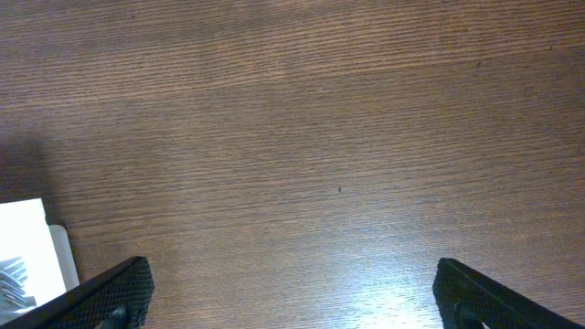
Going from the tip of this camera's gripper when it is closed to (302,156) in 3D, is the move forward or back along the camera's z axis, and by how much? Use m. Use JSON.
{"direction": "forward", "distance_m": 0.128}

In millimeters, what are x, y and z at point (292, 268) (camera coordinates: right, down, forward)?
(2, 82, 232)

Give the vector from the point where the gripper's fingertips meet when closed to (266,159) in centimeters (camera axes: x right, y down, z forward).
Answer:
(-1.7, -3.8, 12.8)

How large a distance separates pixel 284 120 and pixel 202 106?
61 millimetres

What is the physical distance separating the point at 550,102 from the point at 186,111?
0.28 m

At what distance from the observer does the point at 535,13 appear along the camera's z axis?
218mm

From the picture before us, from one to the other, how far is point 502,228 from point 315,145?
163 millimetres

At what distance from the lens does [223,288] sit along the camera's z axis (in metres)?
0.23

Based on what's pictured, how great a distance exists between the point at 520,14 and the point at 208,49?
231 millimetres

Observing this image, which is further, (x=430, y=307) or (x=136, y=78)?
(x=430, y=307)

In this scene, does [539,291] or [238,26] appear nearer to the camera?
[238,26]

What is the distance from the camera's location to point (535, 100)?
0.734 ft

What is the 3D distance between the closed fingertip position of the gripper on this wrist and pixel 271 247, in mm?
139

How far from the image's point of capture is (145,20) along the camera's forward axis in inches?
8.28

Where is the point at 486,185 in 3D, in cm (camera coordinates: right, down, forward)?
(15.4, 1.7, 22.9)

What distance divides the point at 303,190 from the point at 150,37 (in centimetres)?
15.8

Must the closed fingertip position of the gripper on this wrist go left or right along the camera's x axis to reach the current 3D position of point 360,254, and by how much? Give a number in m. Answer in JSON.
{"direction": "right", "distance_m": 0.056}

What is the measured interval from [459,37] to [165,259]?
0.911ft

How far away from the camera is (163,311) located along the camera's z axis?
23.2cm

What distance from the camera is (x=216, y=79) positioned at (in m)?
0.22

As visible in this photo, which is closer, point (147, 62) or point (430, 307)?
point (147, 62)

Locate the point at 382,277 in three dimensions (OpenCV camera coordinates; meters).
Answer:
(0.074, 0.091, 0.234)

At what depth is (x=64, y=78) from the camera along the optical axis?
21.2 centimetres

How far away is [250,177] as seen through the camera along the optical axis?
0.22 metres

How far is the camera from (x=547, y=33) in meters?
0.22
